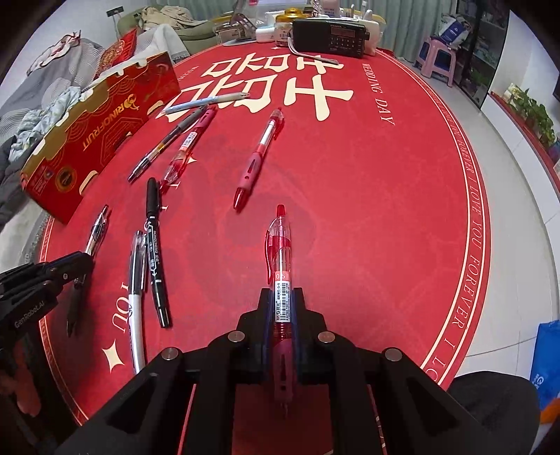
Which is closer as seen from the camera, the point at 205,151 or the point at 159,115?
the point at 205,151

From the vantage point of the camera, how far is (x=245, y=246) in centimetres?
14.7

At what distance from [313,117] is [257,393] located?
25.4 cm

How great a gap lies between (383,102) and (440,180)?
0.145 m

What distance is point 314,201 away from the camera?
159mm

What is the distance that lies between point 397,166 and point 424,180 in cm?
2.9

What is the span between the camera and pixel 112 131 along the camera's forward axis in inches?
7.94

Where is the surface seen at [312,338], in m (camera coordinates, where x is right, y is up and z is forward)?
(0.012, -0.039, 0.077)

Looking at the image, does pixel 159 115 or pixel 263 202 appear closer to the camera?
pixel 263 202

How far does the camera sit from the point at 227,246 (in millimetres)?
147

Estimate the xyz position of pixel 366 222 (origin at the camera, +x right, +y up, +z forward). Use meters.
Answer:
(0.061, 0.012, 0.148)

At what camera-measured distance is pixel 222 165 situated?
184 millimetres

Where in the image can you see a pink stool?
(438,60)

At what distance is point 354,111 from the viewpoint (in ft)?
0.705

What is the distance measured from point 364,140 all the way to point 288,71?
22.0 centimetres

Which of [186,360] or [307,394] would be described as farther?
[307,394]

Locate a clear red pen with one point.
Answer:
[280, 242]

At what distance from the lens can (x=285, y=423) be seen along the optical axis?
0.094m

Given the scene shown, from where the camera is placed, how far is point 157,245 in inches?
5.76
